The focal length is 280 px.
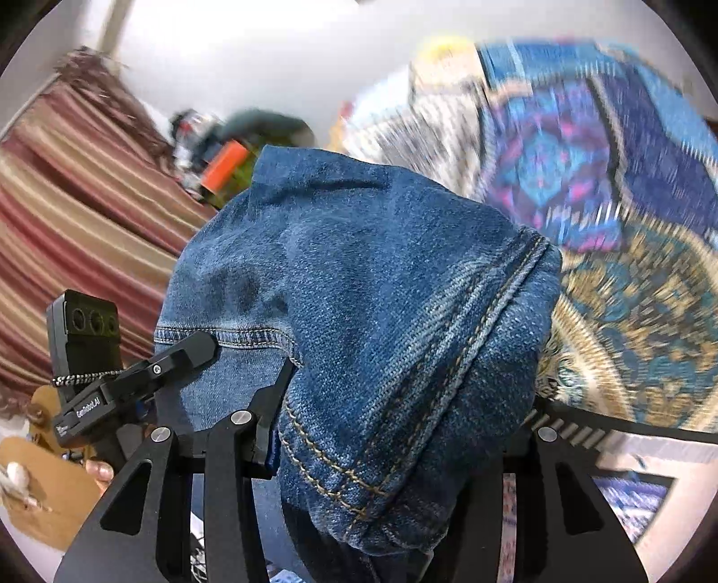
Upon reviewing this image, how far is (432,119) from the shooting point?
1.052ft

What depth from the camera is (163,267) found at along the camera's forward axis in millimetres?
1367

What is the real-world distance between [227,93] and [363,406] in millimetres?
1762

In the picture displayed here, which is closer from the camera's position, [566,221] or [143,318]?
[566,221]

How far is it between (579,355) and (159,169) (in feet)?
6.671

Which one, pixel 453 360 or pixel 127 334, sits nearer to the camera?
pixel 453 360

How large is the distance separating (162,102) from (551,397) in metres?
2.268

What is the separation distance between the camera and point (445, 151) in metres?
0.320

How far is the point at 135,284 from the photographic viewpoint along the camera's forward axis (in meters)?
1.238

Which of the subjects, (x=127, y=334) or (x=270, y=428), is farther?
(x=127, y=334)

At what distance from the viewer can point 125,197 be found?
1174 mm

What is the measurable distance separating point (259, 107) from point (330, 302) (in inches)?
64.96

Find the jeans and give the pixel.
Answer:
(359,314)

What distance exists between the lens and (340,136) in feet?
1.302

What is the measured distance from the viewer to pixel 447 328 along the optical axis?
2.37 inches

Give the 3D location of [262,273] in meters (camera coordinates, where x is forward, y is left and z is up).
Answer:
(0.131, 0.043, 0.011)

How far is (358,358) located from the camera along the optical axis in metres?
0.070

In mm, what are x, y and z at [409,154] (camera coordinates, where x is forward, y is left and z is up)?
(343, -82, 197)
